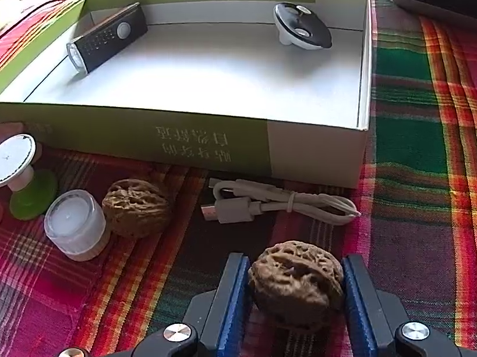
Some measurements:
Q1. For a person standing where the camera is and facing the same way, which hand, right or left, is farther from the black flashlight at pixel (108, 46)?
a: right
b: left
A1. a

Q2. Would taping a card over the right half of the image leave the open cardboard box at pixel (317, 148) mostly uncovered?
a: yes
b: no
A2. b

Q3. After turning the printed photo 180 degrees, which side of the small white jar at pixel (76, 224) is the round black-and-white gadget at pixel (303, 26) on, left or right?
a: right
b: left
A3. b

Q4. So that the arms' paths don't cross, which object should the left-hand arm in the image handle, the wrinkled walnut at pixel (297, 293) or the small white jar at pixel (76, 224)?
a: the wrinkled walnut
b: the small white jar
A4. b

Q5. If the camera image is displayed rotated a half-turn, which side, left or right, would the black flashlight at pixel (108, 46) be on relative to the round black-and-white gadget at pixel (303, 26)?
a: left
b: right
A5. b

Q6. If the open cardboard box at pixel (317, 148) were pushed to the right in the image, would it end up nearer the photo's centre?
a: no
b: yes
A6. a

